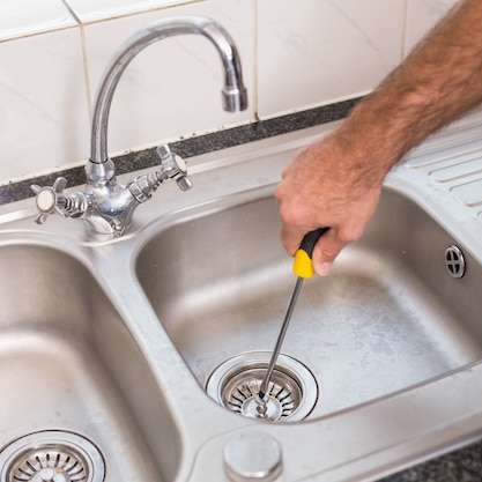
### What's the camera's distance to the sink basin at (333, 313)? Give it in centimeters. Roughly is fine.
I'd estimate 158 cm.

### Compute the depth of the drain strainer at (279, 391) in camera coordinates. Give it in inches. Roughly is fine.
59 in, roughly.

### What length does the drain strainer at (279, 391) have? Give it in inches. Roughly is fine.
Maybe 4 in.

